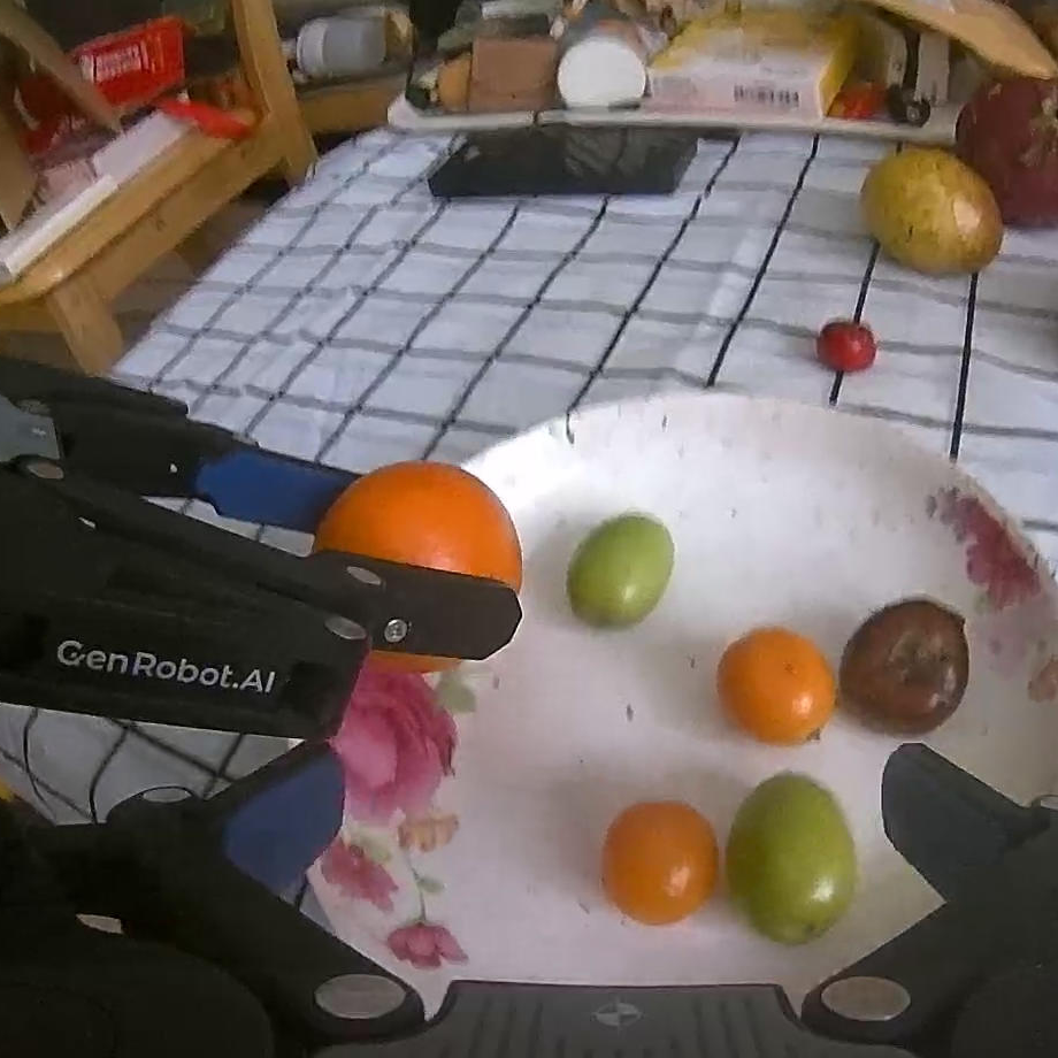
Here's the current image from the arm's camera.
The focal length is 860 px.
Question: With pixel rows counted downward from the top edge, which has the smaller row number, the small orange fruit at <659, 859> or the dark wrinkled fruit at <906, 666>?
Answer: the dark wrinkled fruit

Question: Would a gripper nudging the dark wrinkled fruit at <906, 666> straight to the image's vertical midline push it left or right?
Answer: left

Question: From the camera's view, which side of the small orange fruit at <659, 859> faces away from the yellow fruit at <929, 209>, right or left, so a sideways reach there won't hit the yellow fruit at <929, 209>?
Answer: left

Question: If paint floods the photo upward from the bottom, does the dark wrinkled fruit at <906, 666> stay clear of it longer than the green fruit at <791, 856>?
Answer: yes

